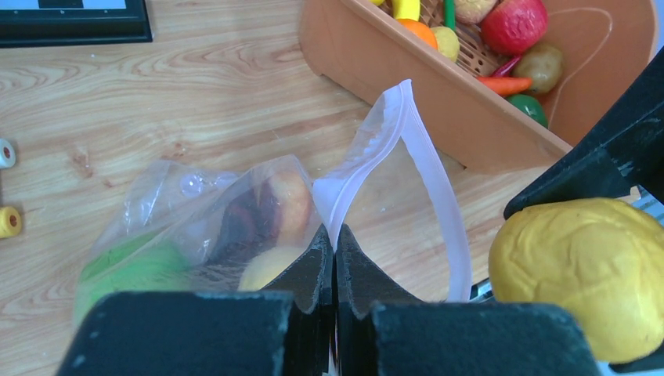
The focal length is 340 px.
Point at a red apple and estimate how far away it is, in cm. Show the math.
Pixel: (515, 23)
Endpoints: (481, 27), (546, 27)
Size in pixels = 546 - 481 = 65 px
Physical size ~ 8.1 cm
Distance = focal length * physical size / size in pixels = 340 * 8.1 / 65 = 42.4 cm
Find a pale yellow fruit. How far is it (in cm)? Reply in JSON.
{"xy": [270, 262], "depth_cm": 25.1}
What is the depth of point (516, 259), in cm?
12.4
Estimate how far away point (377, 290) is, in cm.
7.9
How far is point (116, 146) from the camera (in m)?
0.35
